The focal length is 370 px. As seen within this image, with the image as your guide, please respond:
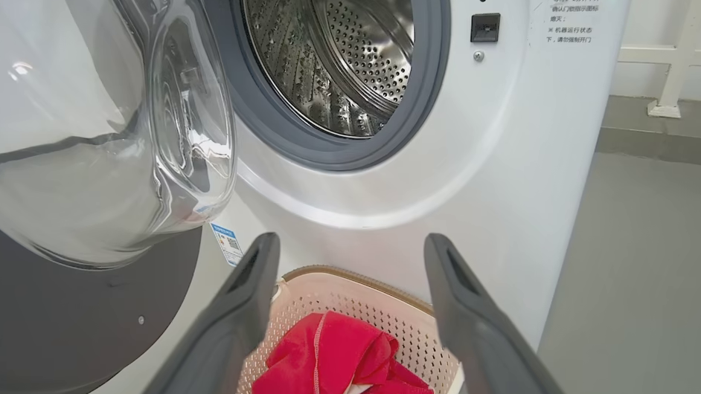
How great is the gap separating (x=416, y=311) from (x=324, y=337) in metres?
0.12

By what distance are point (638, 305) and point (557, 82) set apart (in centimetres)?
51.8

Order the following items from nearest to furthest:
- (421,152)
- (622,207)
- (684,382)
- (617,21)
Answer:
(617,21), (421,152), (684,382), (622,207)

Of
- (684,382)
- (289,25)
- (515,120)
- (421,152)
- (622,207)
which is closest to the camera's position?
(515,120)

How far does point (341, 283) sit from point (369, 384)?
15.0 cm

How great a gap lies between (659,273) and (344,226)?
0.58 meters

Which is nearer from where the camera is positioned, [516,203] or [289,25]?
[516,203]

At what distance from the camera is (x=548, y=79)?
28.4 cm

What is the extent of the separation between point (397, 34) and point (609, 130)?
63.6cm

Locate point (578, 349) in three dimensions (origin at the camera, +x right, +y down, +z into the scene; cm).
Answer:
(33.7, 22.7, 55.0)

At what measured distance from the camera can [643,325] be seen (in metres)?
0.57

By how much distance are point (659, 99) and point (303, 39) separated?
0.93 meters

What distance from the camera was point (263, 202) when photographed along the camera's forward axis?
1.883ft

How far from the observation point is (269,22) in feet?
2.10

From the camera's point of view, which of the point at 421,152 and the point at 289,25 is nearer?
the point at 421,152

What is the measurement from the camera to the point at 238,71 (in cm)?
50.7

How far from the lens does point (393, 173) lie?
44.0 cm

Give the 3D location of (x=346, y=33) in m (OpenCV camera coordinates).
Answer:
(-0.009, -0.325, 0.709)

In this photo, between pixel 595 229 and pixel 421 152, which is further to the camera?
pixel 595 229

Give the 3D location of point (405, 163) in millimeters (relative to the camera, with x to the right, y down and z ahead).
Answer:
(62, -39, 422)

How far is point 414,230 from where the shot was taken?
44.1 centimetres

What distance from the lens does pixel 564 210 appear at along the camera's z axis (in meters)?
0.34

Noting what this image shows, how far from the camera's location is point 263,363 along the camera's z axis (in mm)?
531
